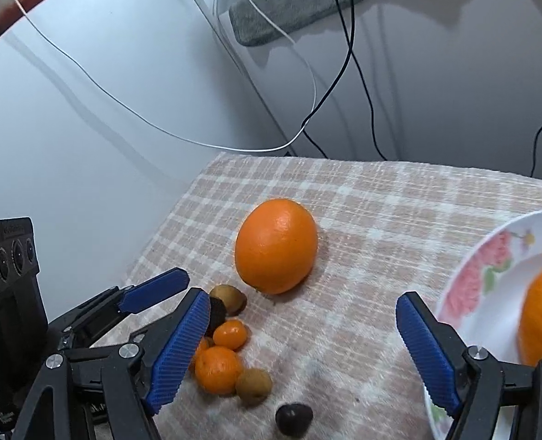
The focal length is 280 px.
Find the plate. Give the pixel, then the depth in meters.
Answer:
(474,269), 0.133 meters

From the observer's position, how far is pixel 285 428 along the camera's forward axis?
0.14m

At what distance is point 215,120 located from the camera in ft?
1.50

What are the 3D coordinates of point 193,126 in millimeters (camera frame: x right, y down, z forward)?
(-128, -151, 430)

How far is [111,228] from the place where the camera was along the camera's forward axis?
36.1cm

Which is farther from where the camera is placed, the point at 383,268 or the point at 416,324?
the point at 383,268

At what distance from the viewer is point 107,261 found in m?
0.36

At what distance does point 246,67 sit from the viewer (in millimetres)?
461

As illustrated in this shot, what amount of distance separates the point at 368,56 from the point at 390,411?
1.293 ft

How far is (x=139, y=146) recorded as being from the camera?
37.3cm

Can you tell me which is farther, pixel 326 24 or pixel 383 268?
pixel 326 24

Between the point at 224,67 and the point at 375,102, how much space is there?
26.4 cm

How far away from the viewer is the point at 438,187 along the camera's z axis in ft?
0.70

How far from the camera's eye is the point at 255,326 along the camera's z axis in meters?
0.23

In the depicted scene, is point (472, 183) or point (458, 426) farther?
point (472, 183)

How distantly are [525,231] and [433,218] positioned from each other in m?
0.08

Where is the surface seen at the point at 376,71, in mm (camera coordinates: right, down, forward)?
(141, -208, 335)

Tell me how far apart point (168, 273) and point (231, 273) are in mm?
84
